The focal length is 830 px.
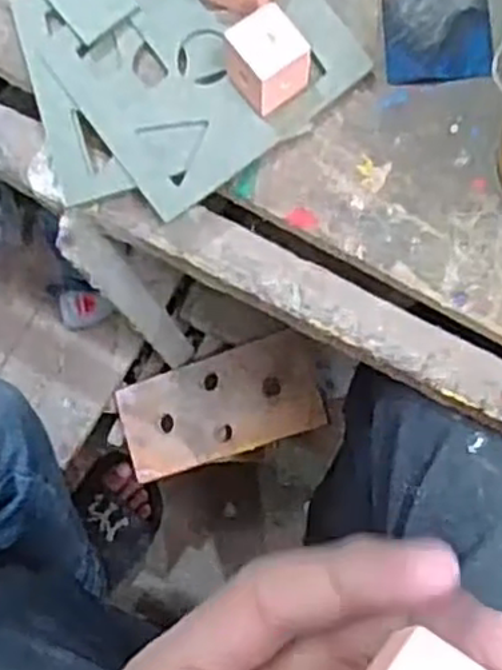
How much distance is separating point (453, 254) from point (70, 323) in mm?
466

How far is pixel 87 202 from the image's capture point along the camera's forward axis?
48.2 cm

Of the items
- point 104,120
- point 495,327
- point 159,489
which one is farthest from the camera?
point 159,489

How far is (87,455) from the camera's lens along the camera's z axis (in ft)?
3.599

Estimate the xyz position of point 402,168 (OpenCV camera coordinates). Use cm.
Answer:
(8.1, -8.5, 45.8)

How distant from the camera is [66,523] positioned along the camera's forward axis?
28.24 inches

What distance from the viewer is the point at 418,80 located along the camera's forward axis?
466 mm

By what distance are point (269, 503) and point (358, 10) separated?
0.691 meters

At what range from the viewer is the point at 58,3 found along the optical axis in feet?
1.641

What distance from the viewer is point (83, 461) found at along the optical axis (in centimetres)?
109.4

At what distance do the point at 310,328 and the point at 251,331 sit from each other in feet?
0.964

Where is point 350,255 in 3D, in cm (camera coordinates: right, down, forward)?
(5.3, -4.0, 45.3)

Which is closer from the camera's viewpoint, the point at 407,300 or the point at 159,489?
the point at 407,300

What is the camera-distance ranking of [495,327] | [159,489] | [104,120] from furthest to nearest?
[159,489] → [104,120] → [495,327]

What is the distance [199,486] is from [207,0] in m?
0.683

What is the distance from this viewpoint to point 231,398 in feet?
2.474

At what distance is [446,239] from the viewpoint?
1.455 feet

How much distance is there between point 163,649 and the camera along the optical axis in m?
0.179

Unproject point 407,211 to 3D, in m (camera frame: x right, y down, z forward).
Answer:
(0.083, -0.063, 0.452)

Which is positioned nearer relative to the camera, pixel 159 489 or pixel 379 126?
pixel 379 126

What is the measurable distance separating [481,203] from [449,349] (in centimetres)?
7.6

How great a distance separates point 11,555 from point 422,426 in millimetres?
345

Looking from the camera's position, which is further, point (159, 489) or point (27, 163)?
point (159, 489)
